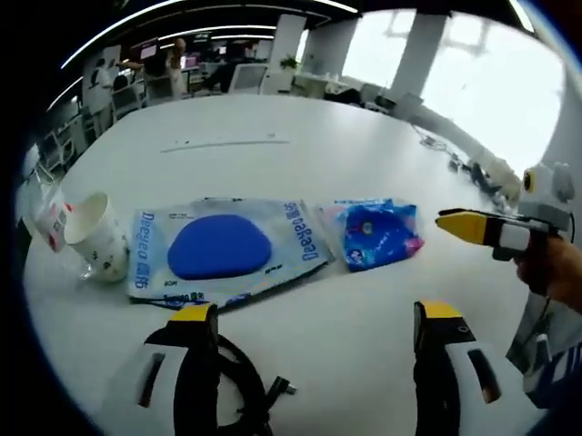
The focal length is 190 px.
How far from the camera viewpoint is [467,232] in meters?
0.143

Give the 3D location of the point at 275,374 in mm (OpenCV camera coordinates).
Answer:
(-28, 123, 121)

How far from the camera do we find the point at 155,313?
0.124m

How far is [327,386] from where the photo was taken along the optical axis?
0.120 metres

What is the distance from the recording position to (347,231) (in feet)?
0.730

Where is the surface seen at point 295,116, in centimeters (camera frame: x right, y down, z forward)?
(-4.7, -34.6, 55.2)

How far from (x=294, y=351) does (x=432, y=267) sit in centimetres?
21.7

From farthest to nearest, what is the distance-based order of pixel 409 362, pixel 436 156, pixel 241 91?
pixel 241 91
pixel 436 156
pixel 409 362

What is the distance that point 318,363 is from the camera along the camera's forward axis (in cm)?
13.4

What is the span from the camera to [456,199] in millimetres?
415

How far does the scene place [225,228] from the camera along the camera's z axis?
19.5cm

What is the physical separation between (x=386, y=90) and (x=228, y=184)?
9.978 feet

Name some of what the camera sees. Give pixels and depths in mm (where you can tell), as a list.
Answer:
- black cable [241, 391]
- paper cup [98, 238]
- white table [273, 168]: 314 mm
- large white-and-blue packet [217, 250]: 176 mm
- small blue packet [378, 235]: 239 mm
- thin strip [228, 142]: 359 mm

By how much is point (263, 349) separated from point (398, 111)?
90.35 inches

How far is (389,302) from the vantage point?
0.611ft

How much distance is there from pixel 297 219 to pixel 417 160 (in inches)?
20.31

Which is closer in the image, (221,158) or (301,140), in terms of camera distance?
(221,158)

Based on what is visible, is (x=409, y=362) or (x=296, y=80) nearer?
(x=409, y=362)
